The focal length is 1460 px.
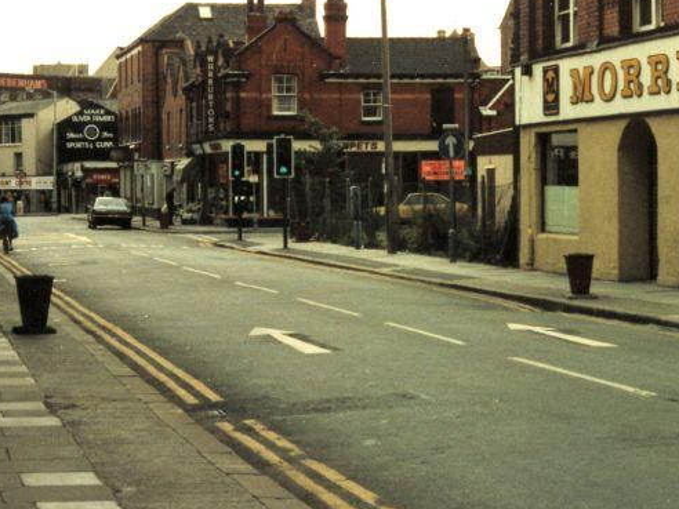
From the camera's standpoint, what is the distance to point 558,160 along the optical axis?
32176 millimetres

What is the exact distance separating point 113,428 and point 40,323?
7588mm

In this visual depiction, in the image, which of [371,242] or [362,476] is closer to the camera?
[362,476]

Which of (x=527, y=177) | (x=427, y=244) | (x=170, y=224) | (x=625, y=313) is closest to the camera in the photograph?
(x=625, y=313)

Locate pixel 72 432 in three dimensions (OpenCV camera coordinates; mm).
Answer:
(-2001, 1334, 11005)

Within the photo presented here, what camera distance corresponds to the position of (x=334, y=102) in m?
73.8

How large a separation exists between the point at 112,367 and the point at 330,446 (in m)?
5.13

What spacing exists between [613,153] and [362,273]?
21.3ft

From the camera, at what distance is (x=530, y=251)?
32.8 m

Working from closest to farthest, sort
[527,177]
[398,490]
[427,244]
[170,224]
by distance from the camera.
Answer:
[398,490]
[527,177]
[427,244]
[170,224]

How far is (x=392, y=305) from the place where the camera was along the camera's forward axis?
75.9 feet

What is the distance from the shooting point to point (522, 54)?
33.3 meters

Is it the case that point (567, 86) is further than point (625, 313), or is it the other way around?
point (567, 86)

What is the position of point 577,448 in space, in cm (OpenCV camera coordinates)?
(168, 137, 1026)

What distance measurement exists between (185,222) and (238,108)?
6.31m

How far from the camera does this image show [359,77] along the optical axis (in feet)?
242

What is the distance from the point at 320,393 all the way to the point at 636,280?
16868 millimetres

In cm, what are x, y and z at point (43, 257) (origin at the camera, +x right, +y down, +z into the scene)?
(-792, 7, 3923)

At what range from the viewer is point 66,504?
819cm

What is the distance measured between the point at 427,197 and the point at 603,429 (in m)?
33.5

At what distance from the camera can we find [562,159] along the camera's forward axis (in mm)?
31987

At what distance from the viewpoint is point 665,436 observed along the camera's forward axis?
1065 cm

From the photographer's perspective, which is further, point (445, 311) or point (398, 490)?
point (445, 311)
